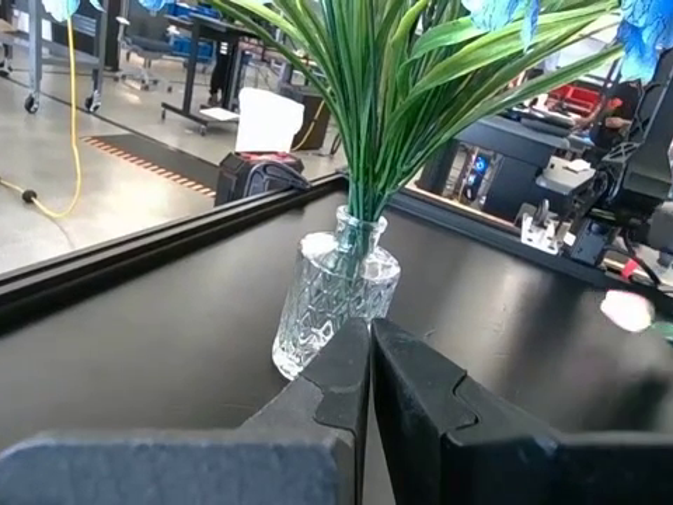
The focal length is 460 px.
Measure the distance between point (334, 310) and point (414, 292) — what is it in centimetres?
20.0

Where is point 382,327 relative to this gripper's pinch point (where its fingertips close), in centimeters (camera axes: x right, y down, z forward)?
(0.1, -0.4, -1.2)

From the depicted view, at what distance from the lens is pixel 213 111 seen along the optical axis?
14.008 ft

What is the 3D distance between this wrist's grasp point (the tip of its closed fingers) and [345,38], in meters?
0.14

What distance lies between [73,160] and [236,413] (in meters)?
3.02

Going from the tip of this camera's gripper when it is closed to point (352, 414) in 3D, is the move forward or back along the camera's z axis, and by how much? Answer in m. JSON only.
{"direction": "back", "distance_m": 0.048}

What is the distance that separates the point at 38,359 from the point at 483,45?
0.27 m

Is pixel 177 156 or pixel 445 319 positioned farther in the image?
pixel 177 156

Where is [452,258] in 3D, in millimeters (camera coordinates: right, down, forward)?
(139, 8, 550)

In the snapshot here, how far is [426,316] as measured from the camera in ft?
1.33

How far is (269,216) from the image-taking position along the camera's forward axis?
51.9cm

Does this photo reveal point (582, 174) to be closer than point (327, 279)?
No

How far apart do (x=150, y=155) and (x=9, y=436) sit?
328.6 centimetres

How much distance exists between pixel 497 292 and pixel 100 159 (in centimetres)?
300.8

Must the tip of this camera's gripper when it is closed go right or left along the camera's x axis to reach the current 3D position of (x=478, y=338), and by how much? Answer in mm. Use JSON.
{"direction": "right", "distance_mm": 115}

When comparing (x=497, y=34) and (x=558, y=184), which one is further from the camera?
(x=558, y=184)

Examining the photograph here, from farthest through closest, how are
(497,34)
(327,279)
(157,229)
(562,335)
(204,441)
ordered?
1. (562,335)
2. (157,229)
3. (327,279)
4. (497,34)
5. (204,441)

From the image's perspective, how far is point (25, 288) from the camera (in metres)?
0.28

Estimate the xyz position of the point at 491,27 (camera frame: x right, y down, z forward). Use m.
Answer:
(0.039, -0.056, 0.114)

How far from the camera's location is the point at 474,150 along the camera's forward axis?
3.244 ft

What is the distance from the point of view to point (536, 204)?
960 mm

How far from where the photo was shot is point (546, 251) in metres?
0.62

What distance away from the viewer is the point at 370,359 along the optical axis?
8.5 cm

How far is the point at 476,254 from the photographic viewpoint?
587mm

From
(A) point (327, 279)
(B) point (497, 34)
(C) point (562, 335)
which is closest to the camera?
(B) point (497, 34)

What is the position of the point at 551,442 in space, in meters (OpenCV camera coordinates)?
(0.017, 0.015, 0.036)

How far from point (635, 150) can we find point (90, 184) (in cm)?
262.8
